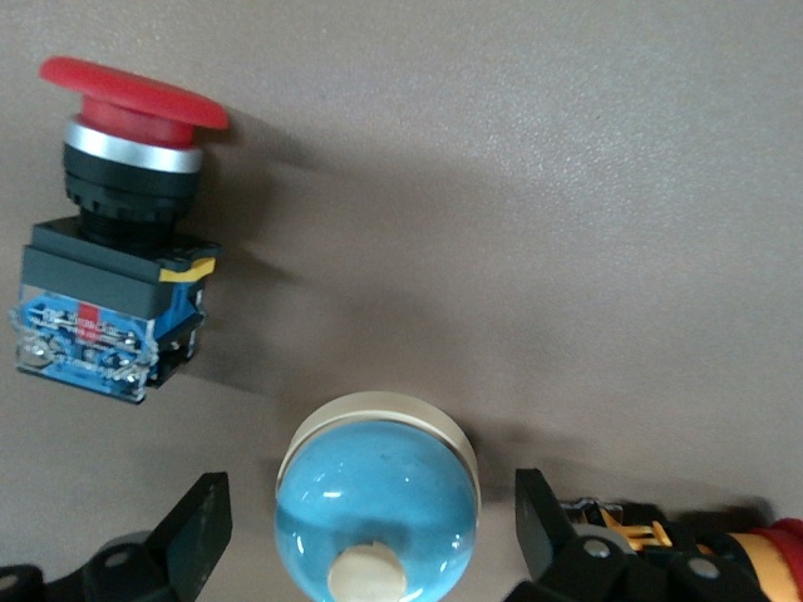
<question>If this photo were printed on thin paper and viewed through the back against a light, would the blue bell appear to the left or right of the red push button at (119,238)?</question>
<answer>left</answer>
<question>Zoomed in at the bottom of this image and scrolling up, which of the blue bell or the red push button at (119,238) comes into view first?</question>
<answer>the blue bell</answer>
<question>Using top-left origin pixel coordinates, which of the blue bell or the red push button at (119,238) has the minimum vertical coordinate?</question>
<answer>the red push button</answer>
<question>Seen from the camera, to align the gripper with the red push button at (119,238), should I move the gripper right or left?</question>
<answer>left</answer>
